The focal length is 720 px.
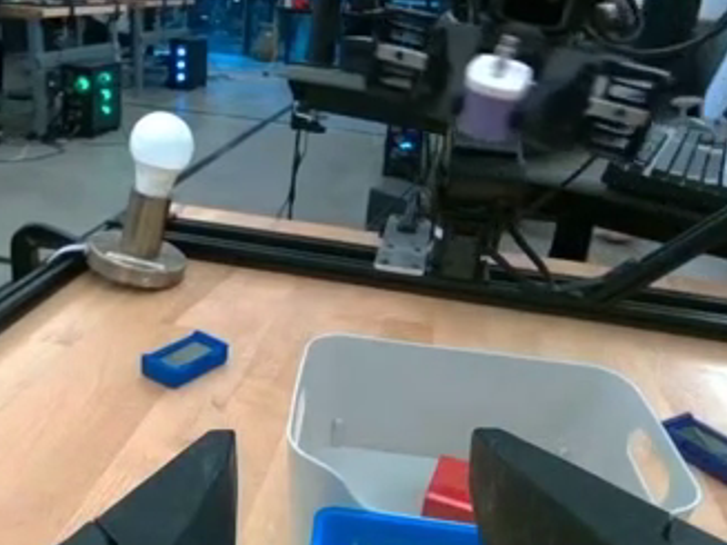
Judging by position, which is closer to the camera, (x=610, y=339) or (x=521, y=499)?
(x=521, y=499)

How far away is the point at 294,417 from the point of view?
0.365 meters

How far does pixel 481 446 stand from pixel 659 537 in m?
0.033

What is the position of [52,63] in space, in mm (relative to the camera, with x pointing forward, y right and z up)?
(4435, -1960, 1314)

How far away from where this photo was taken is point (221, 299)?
2.191ft

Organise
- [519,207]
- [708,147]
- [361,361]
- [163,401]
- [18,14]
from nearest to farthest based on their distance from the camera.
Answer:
[361,361] < [163,401] < [519,207] < [708,147] < [18,14]

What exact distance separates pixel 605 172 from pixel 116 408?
682 millimetres

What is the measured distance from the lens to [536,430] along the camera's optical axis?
0.463 meters

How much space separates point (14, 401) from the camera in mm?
467

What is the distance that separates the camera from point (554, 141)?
46.2 centimetres

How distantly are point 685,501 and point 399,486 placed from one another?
0.163m

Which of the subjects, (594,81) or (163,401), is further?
(163,401)

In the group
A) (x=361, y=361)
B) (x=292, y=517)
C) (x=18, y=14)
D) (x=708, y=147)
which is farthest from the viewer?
(x=18, y=14)

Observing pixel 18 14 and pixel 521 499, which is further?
pixel 18 14

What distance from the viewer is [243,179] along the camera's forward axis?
3.808 meters

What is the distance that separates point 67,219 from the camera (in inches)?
128.08

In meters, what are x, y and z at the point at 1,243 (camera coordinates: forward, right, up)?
(2.872, -1.513, 0.124)

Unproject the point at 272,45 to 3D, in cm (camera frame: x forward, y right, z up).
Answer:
(531.3, -67.6, 163.5)

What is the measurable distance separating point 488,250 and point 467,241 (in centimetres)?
2.5

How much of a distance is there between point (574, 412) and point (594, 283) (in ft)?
0.987

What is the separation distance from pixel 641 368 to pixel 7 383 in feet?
1.684

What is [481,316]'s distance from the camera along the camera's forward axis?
2.302 feet

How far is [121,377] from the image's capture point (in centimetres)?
51.7
